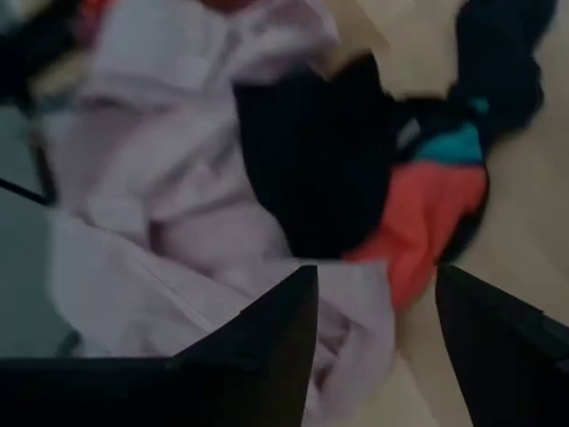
Question: Teleop check — nudging the hand 9.7 inches forward, would it still be short of the big pink garment at pixel (160, 178)? Write 1 for yes and 0 for no.
Answer: 0

Question: left or right for the big pink garment at pixel (160, 178)
Answer: left

